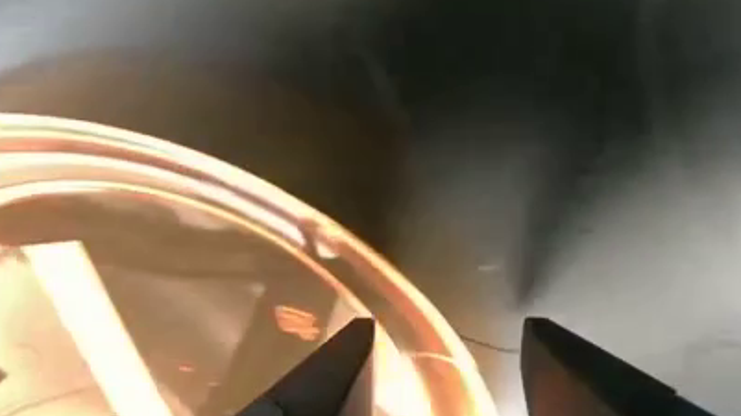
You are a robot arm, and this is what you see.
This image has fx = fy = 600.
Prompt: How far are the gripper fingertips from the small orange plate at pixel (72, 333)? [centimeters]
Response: approx 7.7 centimeters

